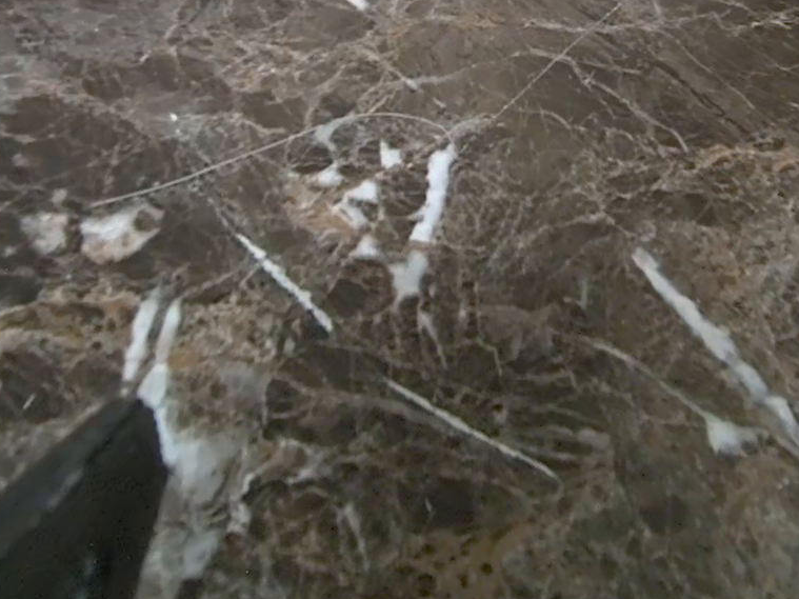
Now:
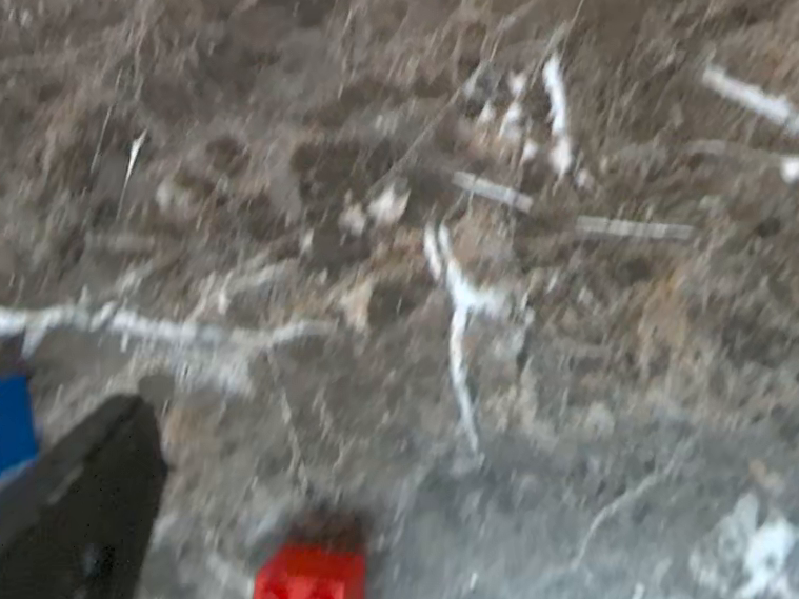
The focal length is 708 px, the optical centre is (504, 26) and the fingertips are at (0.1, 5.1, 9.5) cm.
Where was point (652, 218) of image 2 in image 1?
[500, 429]
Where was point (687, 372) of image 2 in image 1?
out of view
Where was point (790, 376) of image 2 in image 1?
out of view
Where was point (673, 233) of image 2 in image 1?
[526, 465]
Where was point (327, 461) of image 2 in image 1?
out of view
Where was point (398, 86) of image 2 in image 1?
[226, 89]
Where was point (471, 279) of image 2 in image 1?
[177, 407]
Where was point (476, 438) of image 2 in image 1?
out of view
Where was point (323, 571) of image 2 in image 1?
out of view
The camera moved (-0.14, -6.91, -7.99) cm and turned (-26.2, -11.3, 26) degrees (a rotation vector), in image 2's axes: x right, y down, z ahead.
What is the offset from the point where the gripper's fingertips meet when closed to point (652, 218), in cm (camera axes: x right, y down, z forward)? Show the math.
In image 1: (500, 429)
Lens distortion: small
Without the rotation = (500, 429) rotated by (26.2, 11.3, -26) degrees = (724, 20)
Disparity in y = 20 - 218 = -198 px
Pixels from centre = 20 - 26 = -6 px
Depth = (focal length * move down - pixels from centre * move ahead) / disparity = (708 * (-6.91) - (-6) * (-7.99)) / (-198) = (-4892.28 - 47.94) / (-198) = -4940.22 / (-198) = 25.0 cm
Right of the camera ≈ 5.2 cm
Down from the camera ≈ 6.3 cm
From the fingertips = (right, down, depth) - fingertips = (5.2, 6.3, 25.0) - (0.1, 5.1, 9.5) = (5.1, 1.2, 15.5) cm
Would closing now pinch that exact spot? no
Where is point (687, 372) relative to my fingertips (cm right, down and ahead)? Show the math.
In image 1: out of view, so can't triangulate
Depth ≈ 23.7 cm
Right of the camera ≈ 6.1 cm
Down from the camera ≈ 10.8 cm
From the fingertips = (right, down, depth) - fingertips = (6.1, 10.8, 23.7) - (0.1, 5.1, 9.5) = (6.0, 5.7, 14.2) cm
Would closing now pinch that exact spot? no
